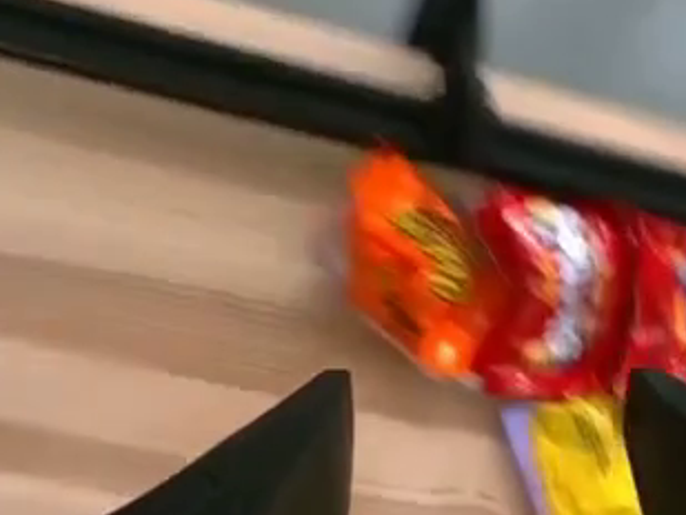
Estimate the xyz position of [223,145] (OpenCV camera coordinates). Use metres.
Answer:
(-0.043, -0.041, 0.273)

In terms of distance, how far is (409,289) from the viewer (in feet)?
0.813

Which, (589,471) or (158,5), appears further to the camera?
(158,5)

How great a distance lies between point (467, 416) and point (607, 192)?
9.9 centimetres

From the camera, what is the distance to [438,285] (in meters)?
0.250

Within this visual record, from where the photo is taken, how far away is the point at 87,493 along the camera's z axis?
0.832 ft

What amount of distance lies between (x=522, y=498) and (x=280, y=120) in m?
0.167

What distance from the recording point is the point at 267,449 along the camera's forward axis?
0.078 m

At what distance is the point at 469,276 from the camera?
0.830ft

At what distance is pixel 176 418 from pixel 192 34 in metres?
0.136

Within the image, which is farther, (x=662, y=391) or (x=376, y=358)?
(x=376, y=358)

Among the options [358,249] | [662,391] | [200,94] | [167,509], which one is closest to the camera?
[167,509]

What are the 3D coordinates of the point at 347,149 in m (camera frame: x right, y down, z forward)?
(0.003, -0.040, 0.275)

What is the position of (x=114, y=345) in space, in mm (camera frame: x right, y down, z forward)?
(-78, 31, 261)

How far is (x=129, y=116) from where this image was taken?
0.894 feet

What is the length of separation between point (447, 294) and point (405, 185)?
0.041 meters

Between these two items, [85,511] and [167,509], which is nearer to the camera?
[167,509]

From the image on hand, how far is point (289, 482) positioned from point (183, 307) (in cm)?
19.9

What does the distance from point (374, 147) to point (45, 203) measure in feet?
0.384

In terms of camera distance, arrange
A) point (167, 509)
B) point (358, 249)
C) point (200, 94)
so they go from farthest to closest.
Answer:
1. point (200, 94)
2. point (358, 249)
3. point (167, 509)

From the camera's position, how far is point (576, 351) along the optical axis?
255 mm

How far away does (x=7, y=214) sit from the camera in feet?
0.869

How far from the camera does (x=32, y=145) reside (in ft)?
0.881
